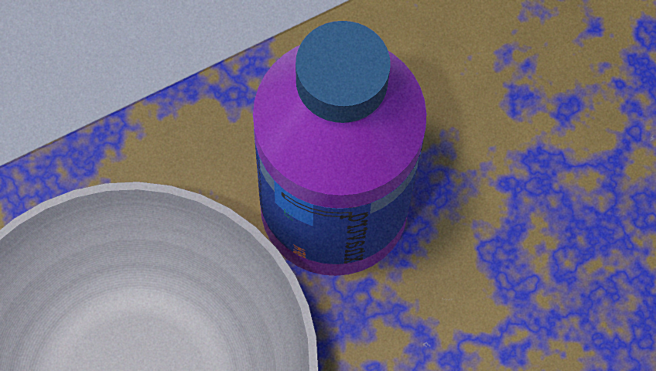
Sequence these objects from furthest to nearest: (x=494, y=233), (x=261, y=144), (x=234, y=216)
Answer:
(x=494, y=233) > (x=234, y=216) > (x=261, y=144)

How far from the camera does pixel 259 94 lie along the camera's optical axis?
47.7 centimetres

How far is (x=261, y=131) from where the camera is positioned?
18.56 inches

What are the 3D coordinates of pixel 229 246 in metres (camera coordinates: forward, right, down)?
(0.528, -0.037, 0.023)

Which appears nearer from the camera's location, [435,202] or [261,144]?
[261,144]

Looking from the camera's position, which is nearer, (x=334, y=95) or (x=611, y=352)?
(x=334, y=95)

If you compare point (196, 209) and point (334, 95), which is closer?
point (334, 95)

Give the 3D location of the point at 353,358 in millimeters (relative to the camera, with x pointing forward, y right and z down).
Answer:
(539, 10, 67)

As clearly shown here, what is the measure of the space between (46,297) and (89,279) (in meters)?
0.018

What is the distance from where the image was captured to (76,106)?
1.481 metres

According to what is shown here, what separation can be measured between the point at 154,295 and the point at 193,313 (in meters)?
0.017

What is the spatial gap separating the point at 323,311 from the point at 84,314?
0.093 m

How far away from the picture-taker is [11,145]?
1.463 metres

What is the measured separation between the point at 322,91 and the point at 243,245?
10.5 centimetres

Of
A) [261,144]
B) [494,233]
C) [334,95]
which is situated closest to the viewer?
[334,95]

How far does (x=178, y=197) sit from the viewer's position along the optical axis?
0.521 meters

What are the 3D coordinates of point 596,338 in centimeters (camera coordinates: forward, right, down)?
(54.4, 10.5, 6.0)

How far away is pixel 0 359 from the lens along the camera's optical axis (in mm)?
523

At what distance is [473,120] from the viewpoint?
57.6cm

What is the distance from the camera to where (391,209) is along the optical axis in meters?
0.500

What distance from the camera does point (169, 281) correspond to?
21.31 inches

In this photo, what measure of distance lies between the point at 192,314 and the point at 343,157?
0.117 meters

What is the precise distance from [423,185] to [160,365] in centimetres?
12.8
